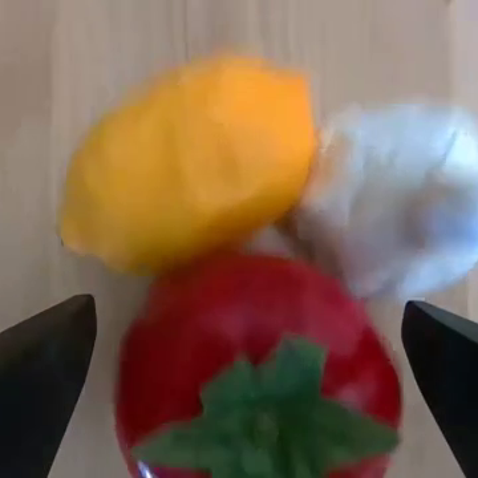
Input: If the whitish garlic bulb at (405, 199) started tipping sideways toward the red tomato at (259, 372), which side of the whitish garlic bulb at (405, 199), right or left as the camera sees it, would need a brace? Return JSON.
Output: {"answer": "left"}
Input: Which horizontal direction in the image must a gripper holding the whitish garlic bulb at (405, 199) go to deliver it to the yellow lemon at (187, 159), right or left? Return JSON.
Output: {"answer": "left"}
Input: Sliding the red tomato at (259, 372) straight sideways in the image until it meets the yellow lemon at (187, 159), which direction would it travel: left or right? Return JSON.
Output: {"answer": "left"}
